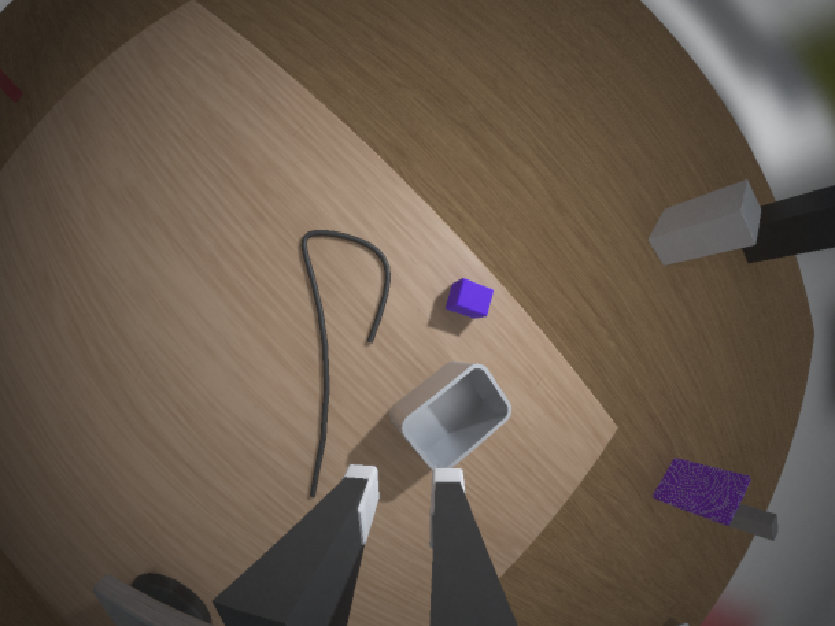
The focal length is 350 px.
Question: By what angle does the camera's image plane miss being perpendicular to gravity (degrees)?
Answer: 16

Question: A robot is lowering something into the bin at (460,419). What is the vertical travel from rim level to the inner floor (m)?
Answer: 0.046

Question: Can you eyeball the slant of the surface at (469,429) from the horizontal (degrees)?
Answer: 90

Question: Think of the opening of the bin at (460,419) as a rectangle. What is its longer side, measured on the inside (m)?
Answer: 0.069

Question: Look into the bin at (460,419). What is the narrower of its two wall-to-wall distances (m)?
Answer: 0.045

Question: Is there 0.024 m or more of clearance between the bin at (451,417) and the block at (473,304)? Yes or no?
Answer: Yes.

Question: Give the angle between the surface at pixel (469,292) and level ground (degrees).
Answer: 1

